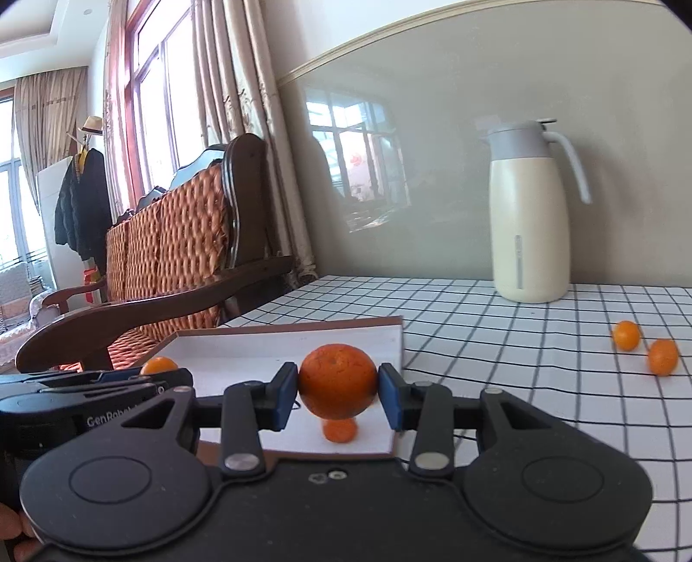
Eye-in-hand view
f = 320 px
Compared with the table seen at (519,355), the cream jug seen at (530,215) is farther from the lens by 7.6 cm.
The segment joining the rougher mandarin seen at (338,381) and the cream jug seen at (530,215) has a length of 40.2 cm.
Measured from the camera, the rougher mandarin seen at (338,381) is 12.3 cm away.
Taking depth into account, the point at (340,258) and the point at (302,317) are 29.9 cm apart.
